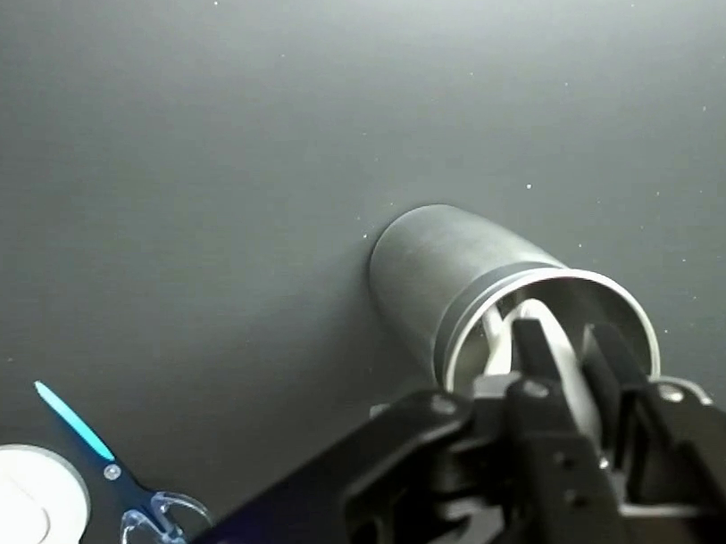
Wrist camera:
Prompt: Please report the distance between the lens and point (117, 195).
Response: approx. 43.9 cm

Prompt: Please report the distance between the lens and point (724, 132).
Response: approx. 46.4 cm

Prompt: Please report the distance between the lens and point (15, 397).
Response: approx. 45.6 cm

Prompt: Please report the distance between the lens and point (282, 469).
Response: approx. 48.1 cm

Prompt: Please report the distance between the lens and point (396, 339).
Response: approx. 47.0 cm

